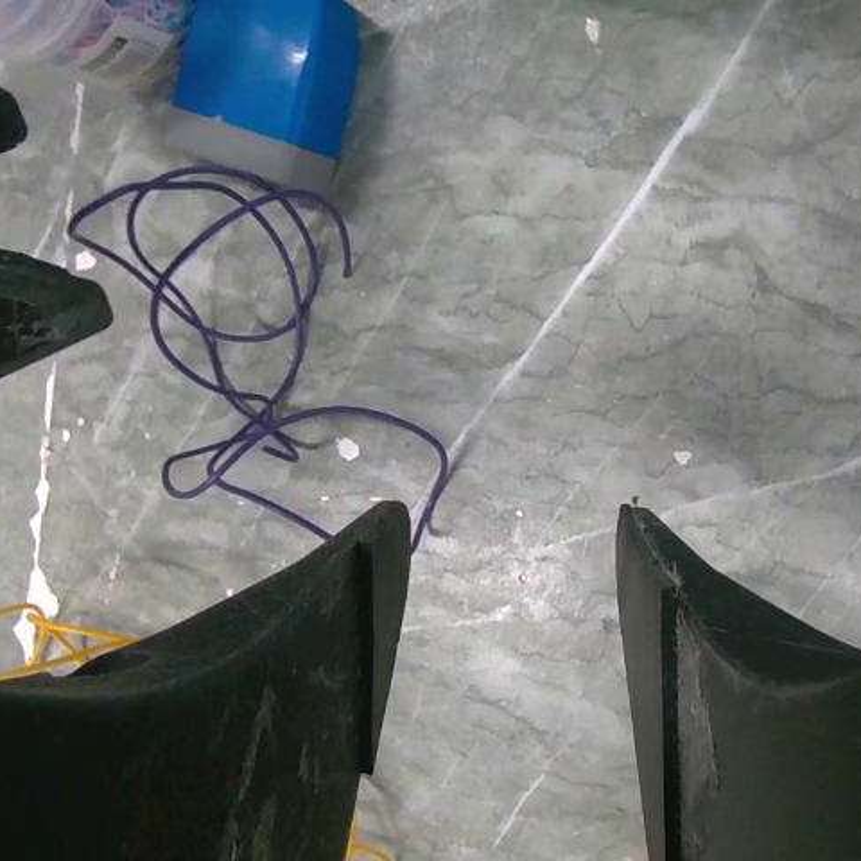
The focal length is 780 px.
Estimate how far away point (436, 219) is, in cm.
21.1
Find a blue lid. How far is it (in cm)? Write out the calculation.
Location: (271, 49)
Endpoints: (183, 48), (355, 83)
Apparent size = √((355 − 183)² + (83 − 48)²) = 176 px
Real size ≈ 4.6 cm
Depth = focal length × real size ÷ apparent size = 780 × 4.6 ÷ 176 = 20.4 cm
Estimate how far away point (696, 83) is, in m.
0.185
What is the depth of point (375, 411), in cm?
22.3
